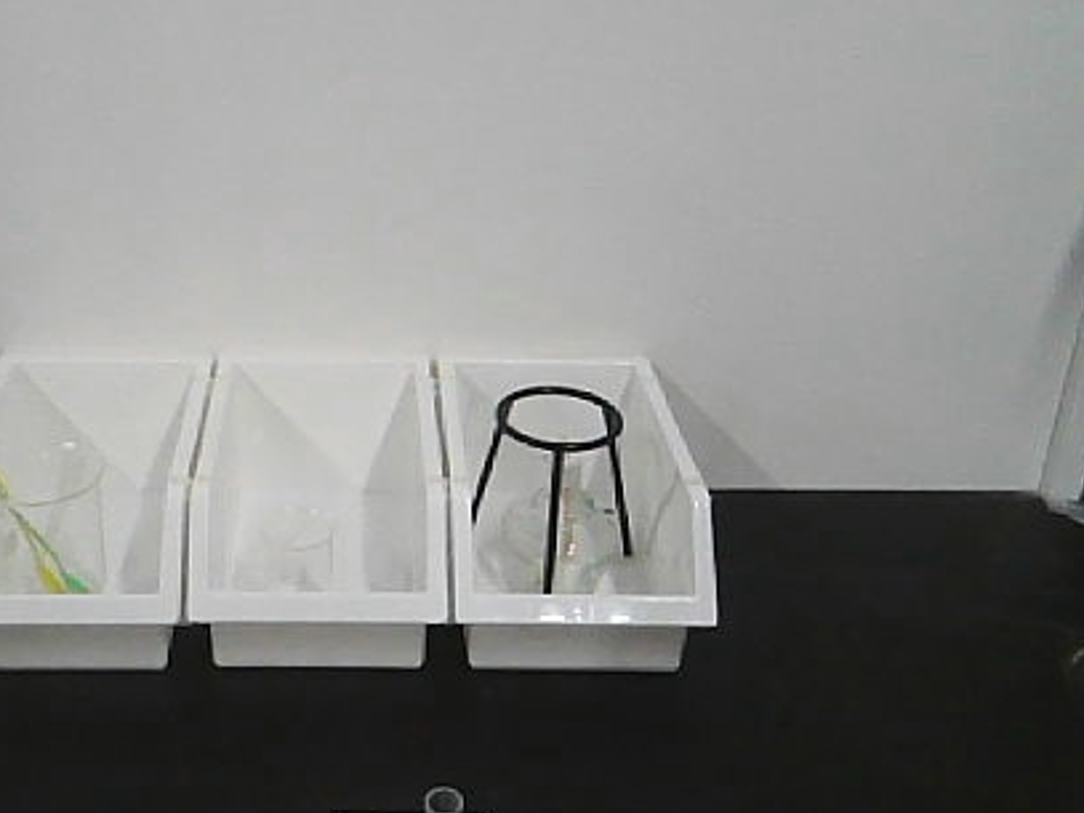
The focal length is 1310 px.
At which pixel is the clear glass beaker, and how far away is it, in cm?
(62, 481), 97.1 cm
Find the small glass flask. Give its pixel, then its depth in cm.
(296, 558), 89.7 cm
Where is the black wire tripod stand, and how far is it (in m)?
(507, 433), 0.955 m
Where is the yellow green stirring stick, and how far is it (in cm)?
(54, 569), 86.7 cm
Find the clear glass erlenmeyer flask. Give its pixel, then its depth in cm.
(563, 539), 87.0 cm
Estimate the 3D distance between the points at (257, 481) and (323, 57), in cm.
31.7
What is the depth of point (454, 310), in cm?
94.2
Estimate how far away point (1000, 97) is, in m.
0.881
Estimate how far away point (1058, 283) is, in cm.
93.3
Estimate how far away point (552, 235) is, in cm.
91.7
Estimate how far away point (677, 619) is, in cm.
77.3
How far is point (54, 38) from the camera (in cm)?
86.3
